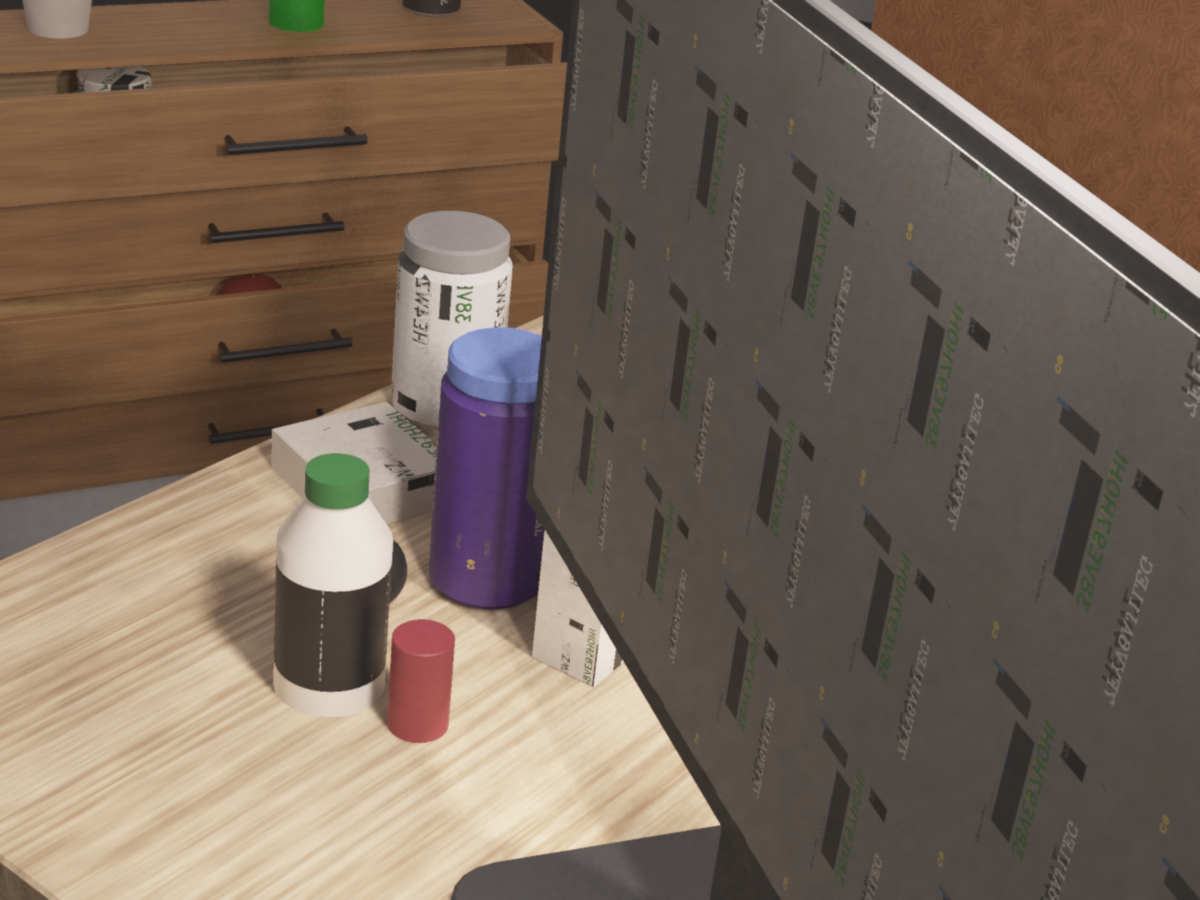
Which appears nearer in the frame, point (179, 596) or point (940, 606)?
point (940, 606)

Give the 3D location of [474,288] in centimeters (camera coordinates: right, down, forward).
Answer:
(-7.4, -9.5, 117.5)

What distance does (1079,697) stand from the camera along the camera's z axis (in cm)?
53.0

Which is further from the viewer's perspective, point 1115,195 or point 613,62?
point 1115,195

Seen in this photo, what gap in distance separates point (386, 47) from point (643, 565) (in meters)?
1.428

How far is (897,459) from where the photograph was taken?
0.613 metres

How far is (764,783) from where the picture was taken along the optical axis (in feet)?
2.394

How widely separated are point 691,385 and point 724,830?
17.3 centimetres

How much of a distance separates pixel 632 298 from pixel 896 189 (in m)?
0.227

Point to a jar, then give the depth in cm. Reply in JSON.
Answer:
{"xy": [486, 472], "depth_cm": 101.5}

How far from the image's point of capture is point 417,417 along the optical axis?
4.000 ft

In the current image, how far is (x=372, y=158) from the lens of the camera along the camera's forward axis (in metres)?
2.126

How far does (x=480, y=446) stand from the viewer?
100.9 centimetres

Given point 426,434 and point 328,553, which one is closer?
point 328,553

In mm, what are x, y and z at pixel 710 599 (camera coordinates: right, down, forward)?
(42, 57, 763)

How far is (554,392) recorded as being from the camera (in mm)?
916

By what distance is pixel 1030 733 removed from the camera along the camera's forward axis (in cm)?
55.4

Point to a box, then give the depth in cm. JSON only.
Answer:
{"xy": [373, 442], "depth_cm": 115.1}

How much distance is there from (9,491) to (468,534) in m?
1.302
